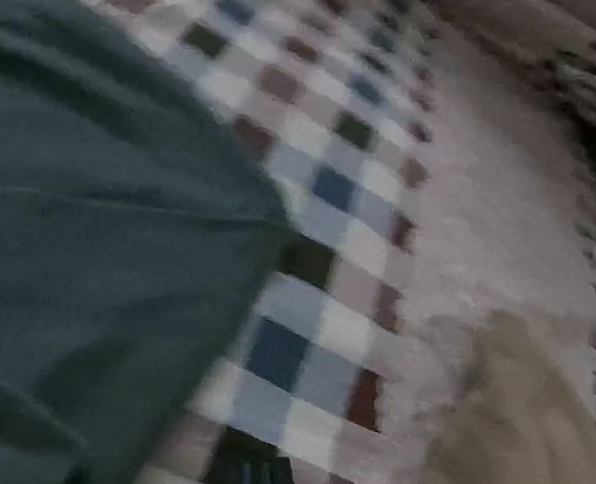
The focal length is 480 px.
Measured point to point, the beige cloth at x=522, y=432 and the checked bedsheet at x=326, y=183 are 152 mm apart.
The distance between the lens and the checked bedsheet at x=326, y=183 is 248 mm.
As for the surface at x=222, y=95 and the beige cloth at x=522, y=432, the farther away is the surface at x=222, y=95.
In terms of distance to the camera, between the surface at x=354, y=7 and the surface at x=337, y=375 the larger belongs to the surface at x=354, y=7.
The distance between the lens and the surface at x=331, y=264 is 225 mm.
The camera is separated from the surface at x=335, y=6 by 354 mm.
